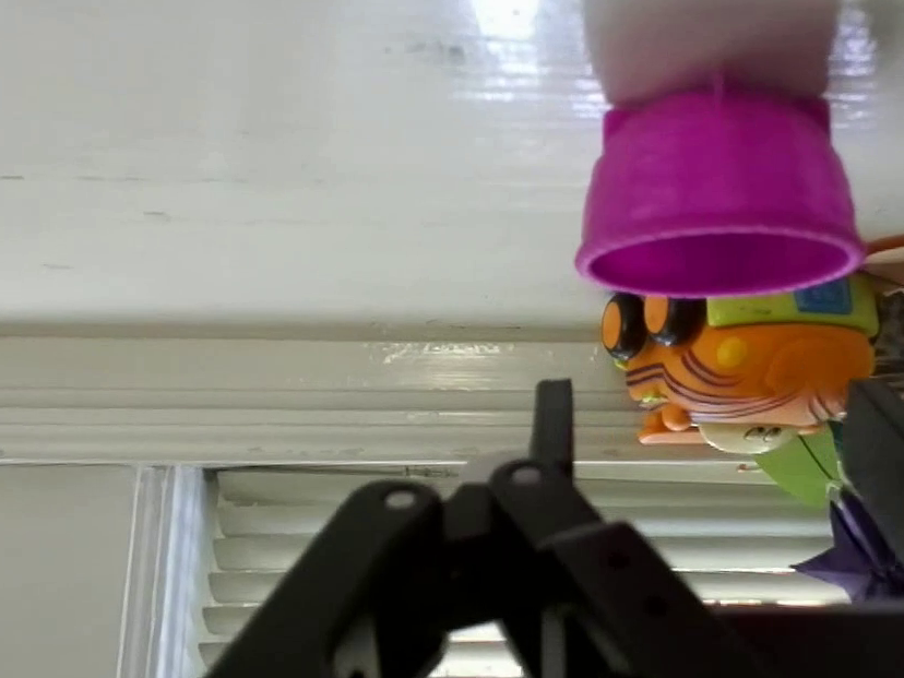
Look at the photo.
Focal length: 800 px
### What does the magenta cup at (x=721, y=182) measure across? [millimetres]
50mm

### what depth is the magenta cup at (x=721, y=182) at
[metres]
0.143m

